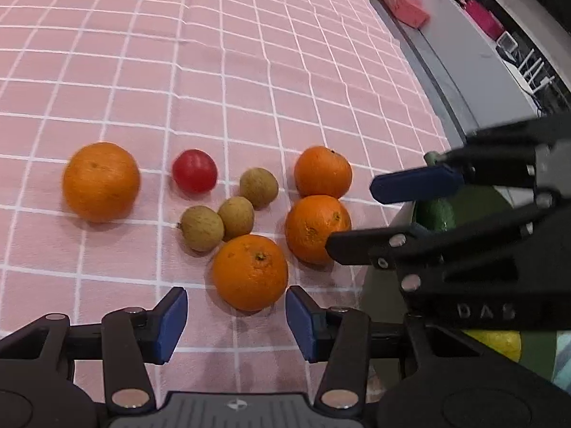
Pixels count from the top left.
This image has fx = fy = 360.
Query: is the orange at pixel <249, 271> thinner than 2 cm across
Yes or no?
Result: no
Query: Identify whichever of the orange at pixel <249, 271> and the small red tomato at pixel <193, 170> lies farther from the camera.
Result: The small red tomato.
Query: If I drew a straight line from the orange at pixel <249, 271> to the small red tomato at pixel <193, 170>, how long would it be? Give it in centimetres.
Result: They're about 7.6 cm apart.
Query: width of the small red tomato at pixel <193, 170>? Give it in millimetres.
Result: 29 mm or so.
